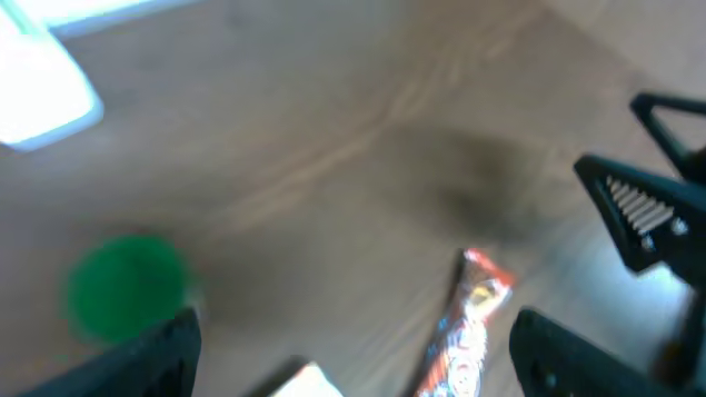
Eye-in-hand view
Operator: Please report the distance between the lens and the spot at pixel (248, 306). Round it. Tell me briefly.
Robot: Approximately 0.31m.
Operator: What's the length of the vector from the spot at pixel (248, 306) to the spot at pixel (542, 323)? Round it. Tell me briefly.
Robot: Around 0.27m.
Operator: Compare the depth of the spot at pixel (650, 189) and the spot at pixel (583, 146); which is closer to the camera? Tell me briefly.
Robot: Looks like the spot at pixel (650, 189).
Operator: Is the spot at pixel (542, 323) at less than 0.04m from the camera? True or false?
Robot: False
Operator: How far from the camera would you say the spot at pixel (563, 27) is? Round it. Tell me briefly.
Robot: Depth: 0.70m.
Operator: Tell me the depth offset from the spot at pixel (424, 265) to the spot at pixel (430, 30). Round it. Tell me briefly.
Robot: Around 0.23m, I think.
